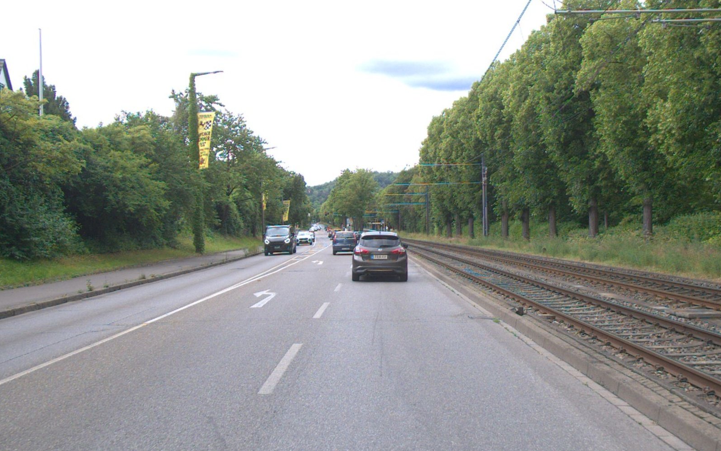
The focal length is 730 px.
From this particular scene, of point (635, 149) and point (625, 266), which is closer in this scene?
point (625, 266)

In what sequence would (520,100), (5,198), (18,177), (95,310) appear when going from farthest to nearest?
(520,100) → (18,177) → (5,198) → (95,310)

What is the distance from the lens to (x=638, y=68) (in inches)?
1459

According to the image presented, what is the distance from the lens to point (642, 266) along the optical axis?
26029 mm

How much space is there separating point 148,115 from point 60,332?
3014cm

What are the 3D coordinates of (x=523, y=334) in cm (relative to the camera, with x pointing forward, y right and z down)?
(1097, 247, 157)

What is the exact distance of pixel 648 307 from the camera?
49.5 feet

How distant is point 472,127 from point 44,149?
4694cm

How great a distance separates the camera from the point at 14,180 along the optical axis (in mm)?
25814

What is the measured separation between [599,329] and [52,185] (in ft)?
76.3

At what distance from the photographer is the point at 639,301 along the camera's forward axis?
644 inches

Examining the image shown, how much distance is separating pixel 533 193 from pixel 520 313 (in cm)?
3815

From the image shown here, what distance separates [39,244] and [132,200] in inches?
233

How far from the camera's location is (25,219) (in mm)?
24768

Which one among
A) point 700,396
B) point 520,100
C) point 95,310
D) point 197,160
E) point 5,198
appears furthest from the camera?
point 520,100

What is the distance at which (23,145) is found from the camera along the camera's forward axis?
26590 millimetres

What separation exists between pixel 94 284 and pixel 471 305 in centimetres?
1266

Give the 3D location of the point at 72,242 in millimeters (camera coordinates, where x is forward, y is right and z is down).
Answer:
(30671, -11848, 695)

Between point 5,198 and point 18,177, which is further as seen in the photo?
point 18,177

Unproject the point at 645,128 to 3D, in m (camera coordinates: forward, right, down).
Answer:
(33.77, 13.32, -4.32)

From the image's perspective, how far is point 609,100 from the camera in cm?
3370

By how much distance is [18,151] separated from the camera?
2571 cm
